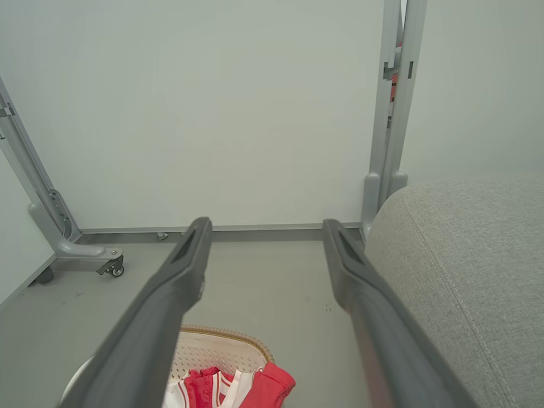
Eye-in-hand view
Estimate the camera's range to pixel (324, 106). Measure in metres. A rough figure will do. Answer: It's roughly 0.67 metres from the lens.
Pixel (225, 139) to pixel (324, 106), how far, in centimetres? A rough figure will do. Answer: approx 26 centimetres
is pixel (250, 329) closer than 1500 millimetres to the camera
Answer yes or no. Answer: Yes
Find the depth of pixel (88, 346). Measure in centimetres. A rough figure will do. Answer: The camera is 62 centimetres from pixel (88, 346).
